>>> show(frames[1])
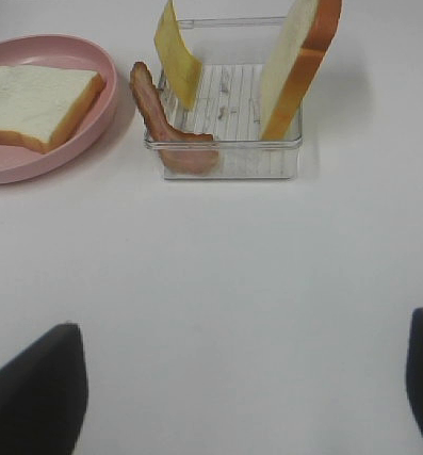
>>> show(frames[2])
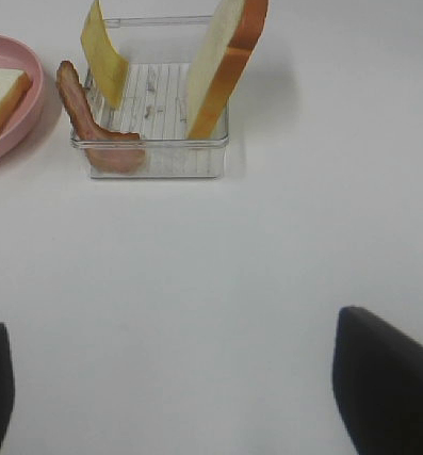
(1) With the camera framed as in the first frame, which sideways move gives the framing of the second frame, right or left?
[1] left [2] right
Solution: [2] right
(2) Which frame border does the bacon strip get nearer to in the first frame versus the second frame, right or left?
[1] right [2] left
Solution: [1] right
